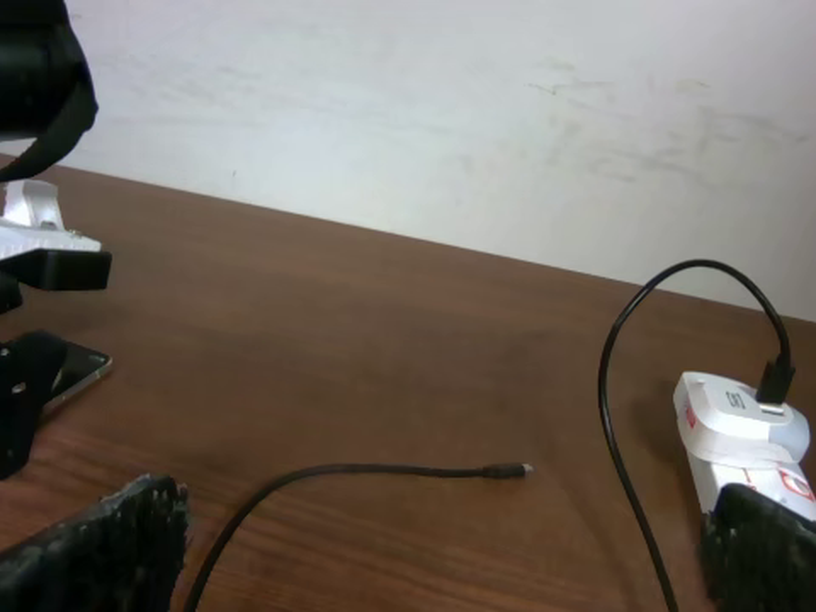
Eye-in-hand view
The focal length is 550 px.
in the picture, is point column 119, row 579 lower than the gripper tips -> Yes.
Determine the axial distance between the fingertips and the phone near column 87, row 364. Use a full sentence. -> The gripper's remaining advance to be level with the phone near column 87, row 364 is 24.0 centimetres.
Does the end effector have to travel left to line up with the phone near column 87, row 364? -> Yes.
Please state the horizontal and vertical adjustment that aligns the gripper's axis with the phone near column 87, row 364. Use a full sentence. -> To center the phone near column 87, row 364 on the tool axis, the gripper moves 24.2 centimetres left and 11.6 centimetres down.
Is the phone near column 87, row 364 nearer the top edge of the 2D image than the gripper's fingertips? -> Yes.
